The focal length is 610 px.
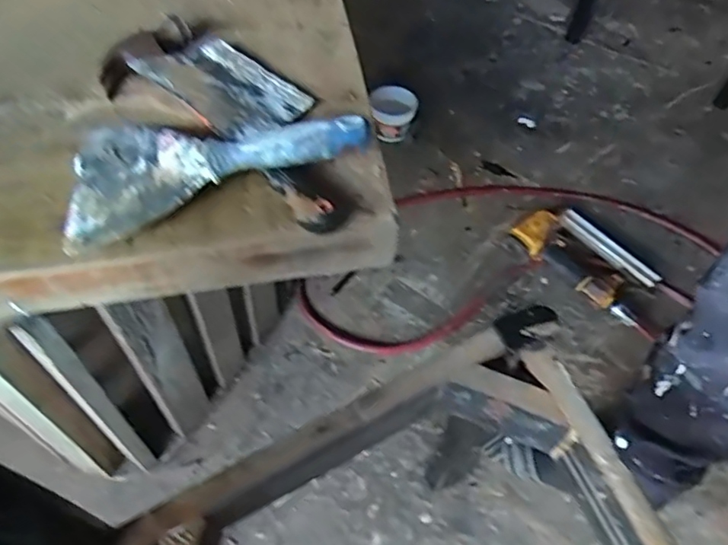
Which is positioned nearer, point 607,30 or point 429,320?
point 429,320

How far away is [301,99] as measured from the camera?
0.529m

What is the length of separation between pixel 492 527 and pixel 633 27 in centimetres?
124.5

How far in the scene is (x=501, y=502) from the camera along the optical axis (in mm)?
841

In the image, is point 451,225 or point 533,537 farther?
point 451,225

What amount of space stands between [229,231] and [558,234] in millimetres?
774

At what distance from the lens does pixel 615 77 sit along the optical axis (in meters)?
1.385

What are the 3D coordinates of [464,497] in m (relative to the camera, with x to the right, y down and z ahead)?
(0.139, 0.313, 0.845)

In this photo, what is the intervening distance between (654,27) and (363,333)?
1.102 m

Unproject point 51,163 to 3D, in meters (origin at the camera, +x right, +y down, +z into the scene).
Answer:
(-0.249, -0.087, 0.484)

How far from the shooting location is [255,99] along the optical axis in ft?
1.670

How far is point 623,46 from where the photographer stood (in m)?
1.451

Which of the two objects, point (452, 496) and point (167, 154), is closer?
point (167, 154)

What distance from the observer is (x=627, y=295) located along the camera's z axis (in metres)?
1.036

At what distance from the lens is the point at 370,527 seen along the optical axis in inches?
31.99

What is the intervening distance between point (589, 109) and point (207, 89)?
1040mm

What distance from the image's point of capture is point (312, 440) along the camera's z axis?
0.459 meters

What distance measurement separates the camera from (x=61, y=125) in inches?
20.17

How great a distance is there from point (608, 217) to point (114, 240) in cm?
97.1

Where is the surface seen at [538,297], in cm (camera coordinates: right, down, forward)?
(29.8, 4.3, 103.6)

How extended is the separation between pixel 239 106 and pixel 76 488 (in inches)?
23.47

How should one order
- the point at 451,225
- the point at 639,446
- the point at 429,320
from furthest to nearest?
the point at 451,225 > the point at 429,320 > the point at 639,446

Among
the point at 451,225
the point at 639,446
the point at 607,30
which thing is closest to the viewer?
the point at 639,446
